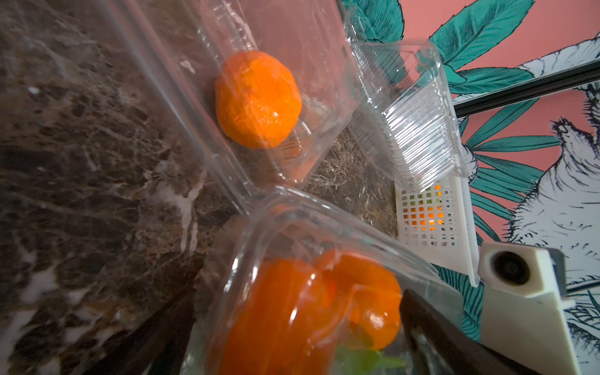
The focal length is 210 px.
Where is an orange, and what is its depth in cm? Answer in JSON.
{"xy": [259, 102], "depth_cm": 12.8}
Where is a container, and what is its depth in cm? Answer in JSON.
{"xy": [184, 37], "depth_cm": 13.3}
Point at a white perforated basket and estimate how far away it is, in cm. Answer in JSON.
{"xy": [436, 223], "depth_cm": 33.5}
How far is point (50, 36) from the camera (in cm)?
8.9
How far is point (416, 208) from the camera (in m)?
0.366
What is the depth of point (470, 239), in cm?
31.4
